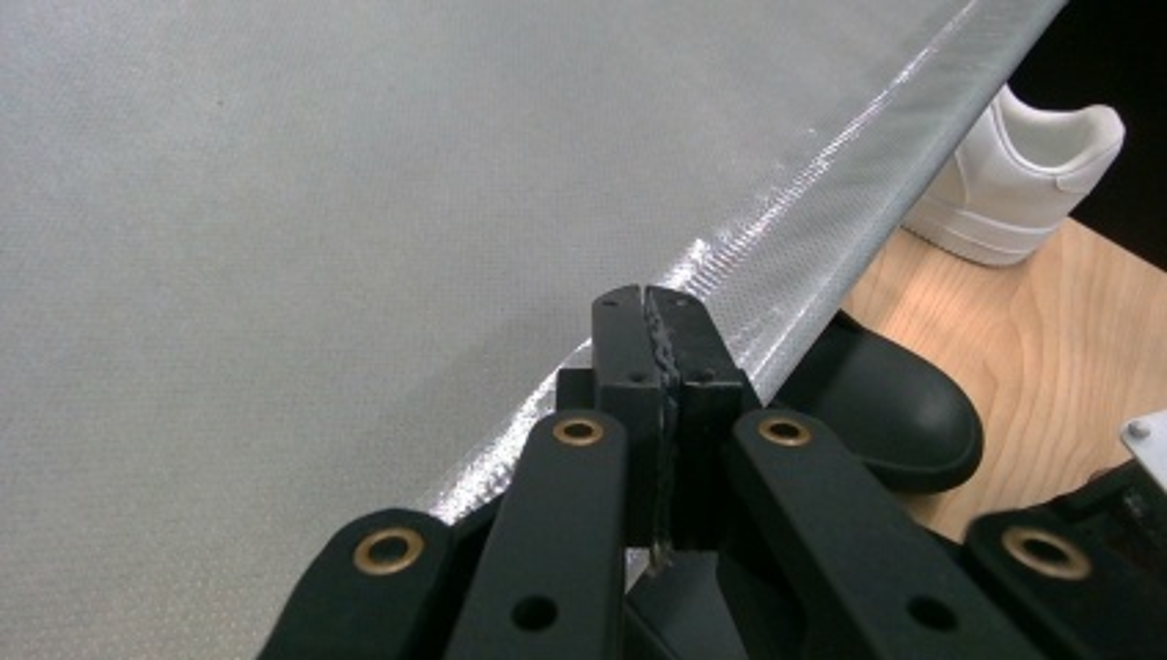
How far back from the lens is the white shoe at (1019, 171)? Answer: 37.1 centimeters
